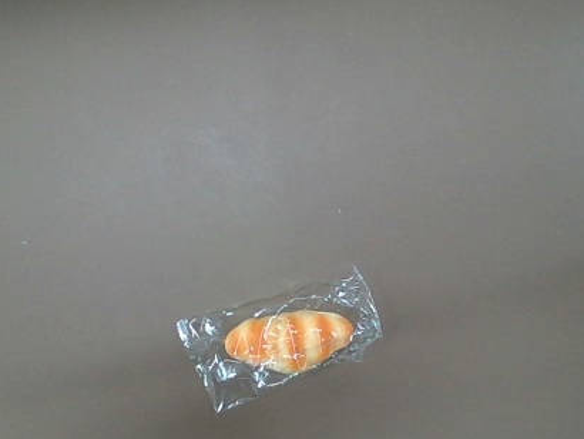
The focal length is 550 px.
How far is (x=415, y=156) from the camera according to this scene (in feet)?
1.974

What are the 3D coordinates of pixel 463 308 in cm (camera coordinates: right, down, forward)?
(18.3, 9.7, 60.6)

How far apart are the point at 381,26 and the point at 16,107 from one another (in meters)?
0.387

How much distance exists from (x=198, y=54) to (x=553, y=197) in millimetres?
405

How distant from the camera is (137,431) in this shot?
0.561 m

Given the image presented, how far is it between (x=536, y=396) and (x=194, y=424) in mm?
372

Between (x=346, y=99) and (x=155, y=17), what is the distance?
0.702 ft

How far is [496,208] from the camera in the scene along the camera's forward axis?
24.09 inches

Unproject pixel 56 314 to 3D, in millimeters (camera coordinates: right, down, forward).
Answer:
(-248, 99, 556)

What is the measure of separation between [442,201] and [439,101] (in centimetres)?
10.5

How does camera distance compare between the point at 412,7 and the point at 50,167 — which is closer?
the point at 50,167

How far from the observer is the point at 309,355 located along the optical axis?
22.05 inches

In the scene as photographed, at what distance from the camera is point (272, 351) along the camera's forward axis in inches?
21.89

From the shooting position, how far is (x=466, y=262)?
607 mm

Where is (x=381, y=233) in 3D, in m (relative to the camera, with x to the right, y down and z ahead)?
(0.093, 0.015, 0.597)

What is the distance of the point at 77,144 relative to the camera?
56.1 cm

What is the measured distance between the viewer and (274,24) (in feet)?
1.921

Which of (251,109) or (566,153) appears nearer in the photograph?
(251,109)

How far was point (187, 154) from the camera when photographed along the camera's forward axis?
1.883 feet

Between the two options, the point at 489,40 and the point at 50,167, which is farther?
the point at 489,40

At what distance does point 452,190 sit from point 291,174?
0.565 ft
